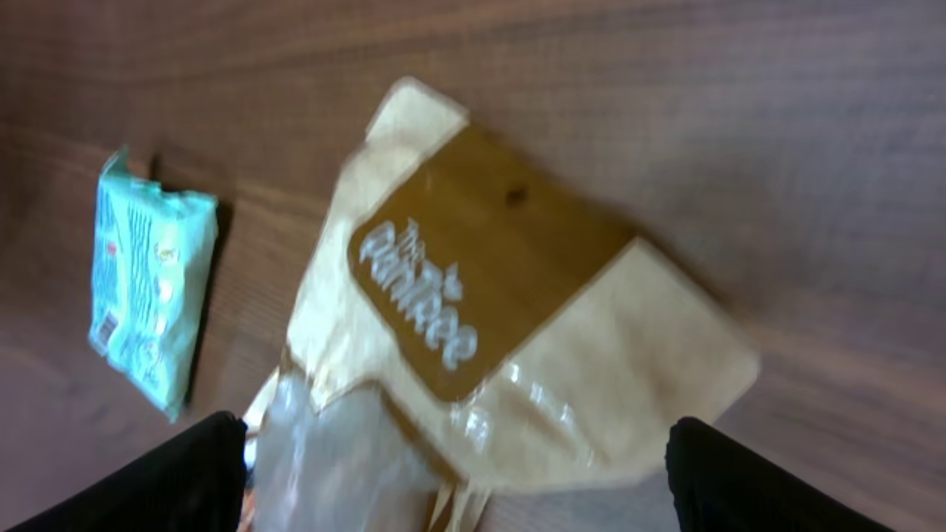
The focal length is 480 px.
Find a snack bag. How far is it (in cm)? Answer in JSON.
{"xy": [491, 300], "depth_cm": 12.2}
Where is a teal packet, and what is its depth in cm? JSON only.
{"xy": [155, 226], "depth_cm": 22.1}
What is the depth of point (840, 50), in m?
0.12
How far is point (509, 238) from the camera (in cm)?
12.8
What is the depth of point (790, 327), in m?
0.13
